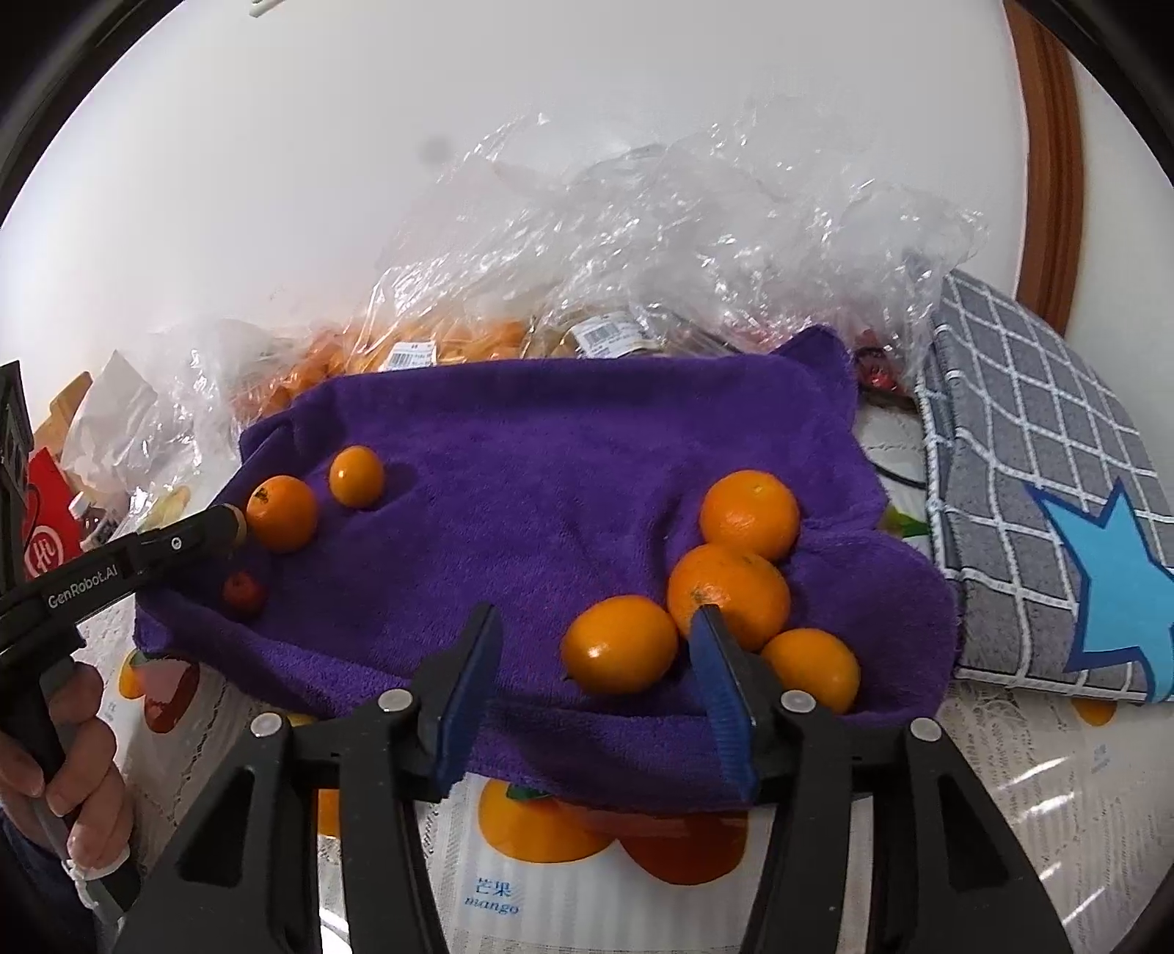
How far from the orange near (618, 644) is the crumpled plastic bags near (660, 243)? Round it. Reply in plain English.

Going straight from the crumpled plastic bags near (660, 243) to the orange near (618, 644) covers 11 inches.

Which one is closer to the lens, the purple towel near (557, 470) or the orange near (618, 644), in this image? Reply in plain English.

Depth-wise, of the purple towel near (557, 470) and the orange near (618, 644), the nearer is the orange.

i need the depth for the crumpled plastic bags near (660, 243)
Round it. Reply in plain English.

Measured from the camera, the crumpled plastic bags near (660, 243) is 11 inches away.

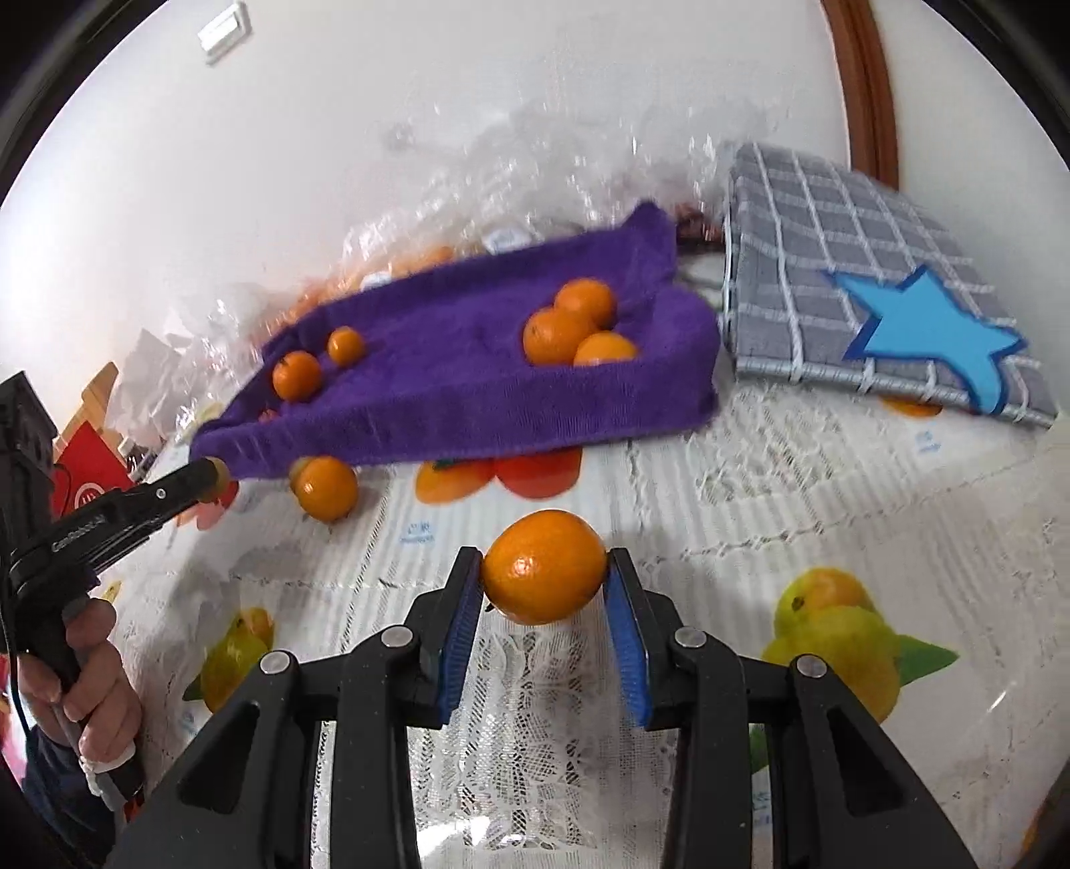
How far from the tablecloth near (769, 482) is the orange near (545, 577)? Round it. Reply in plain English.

Going straight from the orange near (545, 577) to the tablecloth near (769, 482) covers 4 inches.

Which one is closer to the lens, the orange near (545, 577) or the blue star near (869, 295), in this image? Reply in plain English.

Depth-wise, of the orange near (545, 577) and the blue star near (869, 295), the nearer is the orange.

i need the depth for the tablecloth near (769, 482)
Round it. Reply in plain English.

Measured from the camera, the tablecloth near (769, 482) is 6 inches away.

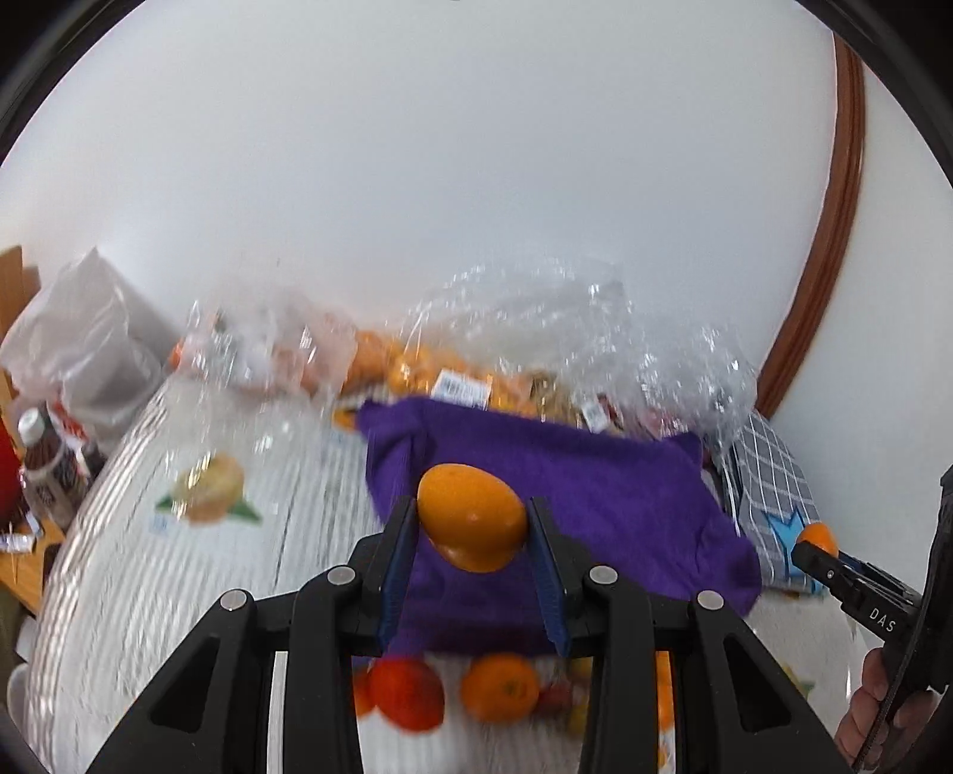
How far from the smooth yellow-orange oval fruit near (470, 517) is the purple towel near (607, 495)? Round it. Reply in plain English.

Going straight from the purple towel near (607, 495) to the smooth yellow-orange oval fruit near (470, 517) covers 11 inches.

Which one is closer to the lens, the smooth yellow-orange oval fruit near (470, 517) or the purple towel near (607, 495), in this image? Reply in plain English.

Depth-wise, of the smooth yellow-orange oval fruit near (470, 517) and the purple towel near (607, 495), the nearer is the smooth yellow-orange oval fruit.

